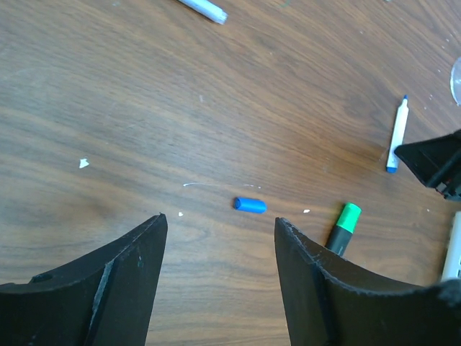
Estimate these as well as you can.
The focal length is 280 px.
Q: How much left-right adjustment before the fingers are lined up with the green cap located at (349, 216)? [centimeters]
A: Right 14.9 cm.
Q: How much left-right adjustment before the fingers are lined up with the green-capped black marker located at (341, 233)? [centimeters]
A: Right 13.7 cm.
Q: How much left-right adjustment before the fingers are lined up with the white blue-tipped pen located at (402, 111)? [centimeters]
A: Right 24.6 cm.
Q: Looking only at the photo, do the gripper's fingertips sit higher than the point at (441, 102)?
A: No.
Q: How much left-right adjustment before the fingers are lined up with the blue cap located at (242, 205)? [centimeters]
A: Right 1.6 cm.
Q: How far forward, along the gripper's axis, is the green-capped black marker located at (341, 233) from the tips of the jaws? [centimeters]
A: 9.1 cm.
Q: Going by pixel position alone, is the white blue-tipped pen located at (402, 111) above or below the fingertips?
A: Above.
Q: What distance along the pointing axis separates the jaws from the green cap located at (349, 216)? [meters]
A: 0.108 m.
